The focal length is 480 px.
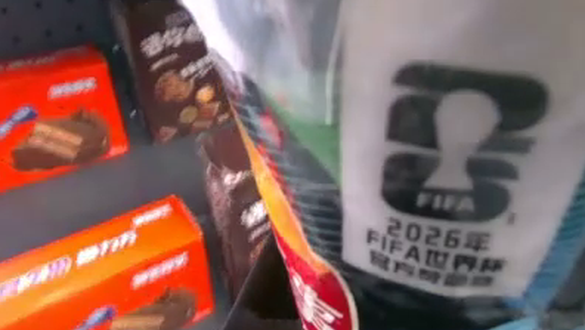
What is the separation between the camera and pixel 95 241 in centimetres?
26.9

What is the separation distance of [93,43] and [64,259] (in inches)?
9.17

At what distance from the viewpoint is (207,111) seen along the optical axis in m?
0.49

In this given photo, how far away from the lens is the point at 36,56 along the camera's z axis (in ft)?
1.33

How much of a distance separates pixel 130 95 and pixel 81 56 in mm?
59

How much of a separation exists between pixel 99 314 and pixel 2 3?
245 mm

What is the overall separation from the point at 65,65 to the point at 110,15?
0.06 meters

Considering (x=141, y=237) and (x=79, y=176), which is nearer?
(x=141, y=237)

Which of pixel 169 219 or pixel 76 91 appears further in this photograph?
pixel 76 91

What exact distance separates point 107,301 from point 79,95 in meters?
0.20

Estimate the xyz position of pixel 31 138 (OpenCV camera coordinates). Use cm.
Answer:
(-19.7, -1.9, 41.1)

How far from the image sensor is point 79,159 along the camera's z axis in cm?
44.3

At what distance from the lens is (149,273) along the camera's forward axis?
0.898ft

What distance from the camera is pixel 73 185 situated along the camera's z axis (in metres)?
0.44

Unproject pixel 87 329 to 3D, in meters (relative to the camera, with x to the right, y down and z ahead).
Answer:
(-0.107, 0.088, 0.273)

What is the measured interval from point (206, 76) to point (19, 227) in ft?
0.63

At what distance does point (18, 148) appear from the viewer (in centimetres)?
41.0

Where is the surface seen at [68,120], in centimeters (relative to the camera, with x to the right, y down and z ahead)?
(-17.3, -3.4, 41.8)

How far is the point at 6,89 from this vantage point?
38.1 centimetres

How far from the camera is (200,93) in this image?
469 millimetres
